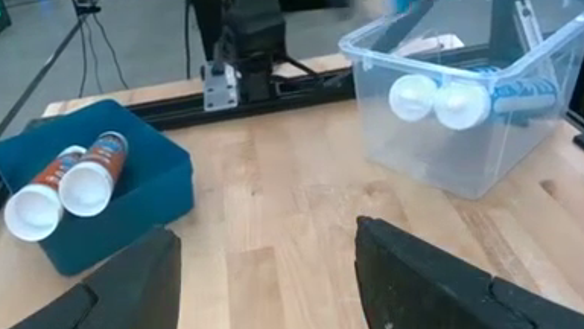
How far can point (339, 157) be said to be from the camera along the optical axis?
2.048ft

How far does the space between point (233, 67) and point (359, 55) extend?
263 millimetres

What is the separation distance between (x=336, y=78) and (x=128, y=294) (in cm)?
71.5

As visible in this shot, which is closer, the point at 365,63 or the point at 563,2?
the point at 365,63

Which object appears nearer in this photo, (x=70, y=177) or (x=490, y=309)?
(x=490, y=309)

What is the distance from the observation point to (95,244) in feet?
1.583

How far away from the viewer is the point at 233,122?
0.728 metres

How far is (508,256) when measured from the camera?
47.1 cm

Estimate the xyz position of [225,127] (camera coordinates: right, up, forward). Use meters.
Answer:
(-0.099, 0.055, 0.722)

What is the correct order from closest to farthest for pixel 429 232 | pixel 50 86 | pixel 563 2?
1. pixel 429 232
2. pixel 563 2
3. pixel 50 86

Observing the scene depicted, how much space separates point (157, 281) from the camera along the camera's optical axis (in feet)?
0.257

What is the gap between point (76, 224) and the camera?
46.2 centimetres

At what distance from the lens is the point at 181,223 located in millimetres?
545

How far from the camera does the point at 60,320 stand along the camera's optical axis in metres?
0.060

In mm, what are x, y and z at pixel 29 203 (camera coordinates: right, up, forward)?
(-242, -36, 426)

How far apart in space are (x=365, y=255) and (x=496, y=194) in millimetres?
483

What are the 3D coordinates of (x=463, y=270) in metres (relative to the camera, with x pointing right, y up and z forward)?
(0.026, -0.016, 0.082)

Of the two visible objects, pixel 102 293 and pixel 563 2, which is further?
pixel 563 2

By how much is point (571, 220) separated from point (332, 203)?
0.222 m

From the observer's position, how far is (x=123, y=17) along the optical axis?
414.3 centimetres

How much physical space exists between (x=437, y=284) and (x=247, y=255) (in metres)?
0.431

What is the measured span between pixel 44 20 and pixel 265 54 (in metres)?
4.641

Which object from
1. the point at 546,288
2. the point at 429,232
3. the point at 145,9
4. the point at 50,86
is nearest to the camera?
the point at 546,288
